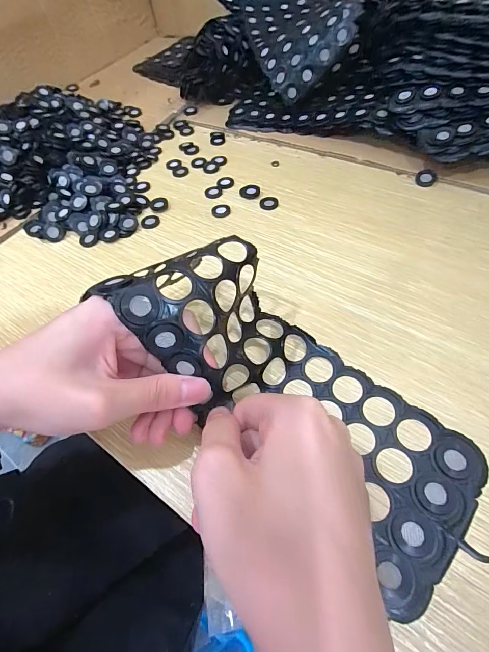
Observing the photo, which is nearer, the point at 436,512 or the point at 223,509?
the point at 223,509

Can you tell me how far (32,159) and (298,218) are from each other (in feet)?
0.992

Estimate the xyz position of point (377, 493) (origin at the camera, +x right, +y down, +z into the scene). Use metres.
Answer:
(0.071, 0.090, 0.188)

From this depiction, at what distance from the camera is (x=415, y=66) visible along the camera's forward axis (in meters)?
0.346

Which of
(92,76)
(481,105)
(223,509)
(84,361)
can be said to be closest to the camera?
(223,509)

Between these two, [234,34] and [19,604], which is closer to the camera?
[19,604]

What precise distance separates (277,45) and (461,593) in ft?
1.667

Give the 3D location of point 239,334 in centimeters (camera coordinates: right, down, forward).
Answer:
(-0.3, 0.5, 21.9)

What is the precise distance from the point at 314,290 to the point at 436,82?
25.3cm

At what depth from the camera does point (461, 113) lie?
32.5 cm

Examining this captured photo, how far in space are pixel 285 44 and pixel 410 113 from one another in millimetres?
166

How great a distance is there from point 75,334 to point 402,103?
1.230 ft

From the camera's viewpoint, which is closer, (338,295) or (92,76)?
(338,295)

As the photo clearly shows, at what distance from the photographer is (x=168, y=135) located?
453 mm

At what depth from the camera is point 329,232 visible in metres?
0.315

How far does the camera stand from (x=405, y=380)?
8.81 inches

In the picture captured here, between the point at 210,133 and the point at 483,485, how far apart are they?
45.7 cm

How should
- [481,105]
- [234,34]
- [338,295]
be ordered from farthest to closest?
[234,34], [481,105], [338,295]

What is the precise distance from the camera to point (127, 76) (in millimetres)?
569

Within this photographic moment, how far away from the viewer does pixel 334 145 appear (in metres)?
0.394

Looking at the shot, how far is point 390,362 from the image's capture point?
9.16 inches

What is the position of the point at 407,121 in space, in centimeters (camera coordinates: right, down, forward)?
(16.2, -20.4, 34.5)

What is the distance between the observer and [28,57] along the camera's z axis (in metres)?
0.506
